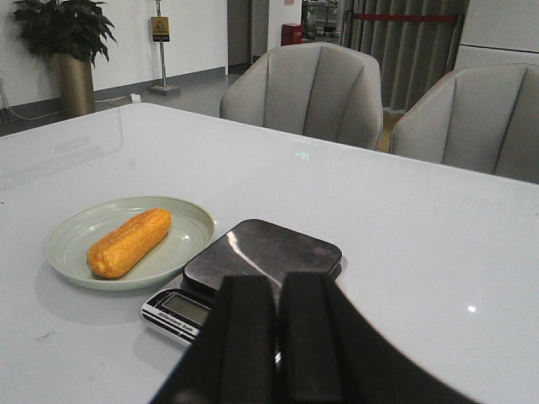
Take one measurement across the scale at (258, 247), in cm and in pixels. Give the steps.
True size ≈ 21.1 cm
Edge pixels: (141, 317), (314, 238)
Apparent size = √((314 − 141)² + (317 − 238)²) = 190 px
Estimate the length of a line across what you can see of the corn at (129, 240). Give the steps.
True size ≈ 4.3 cm
Edge pixels: (119, 227), (142, 257)
Apparent size = √((142 − 119)² + (257 − 227)²) = 38 px
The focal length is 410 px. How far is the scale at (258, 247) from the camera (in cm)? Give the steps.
Distance = focal length × true size ÷ apparent size = 410 × 21.1 ÷ 190 = 45.5 cm
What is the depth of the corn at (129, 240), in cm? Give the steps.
Distance = focal length × true size ÷ apparent size = 410 × 4.3 ÷ 38 = 46.4 cm
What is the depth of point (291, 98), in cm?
126.3
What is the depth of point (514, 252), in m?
0.554
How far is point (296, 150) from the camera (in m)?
0.882
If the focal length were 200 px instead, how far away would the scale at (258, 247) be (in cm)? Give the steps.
Distance = focal length × true size ÷ apparent size = 200 × 21.1 ÷ 190 = 22.2 cm
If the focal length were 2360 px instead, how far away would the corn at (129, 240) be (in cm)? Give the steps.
Distance = focal length × true size ÷ apparent size = 2360 × 4.3 ÷ 38 = 267.1 cm
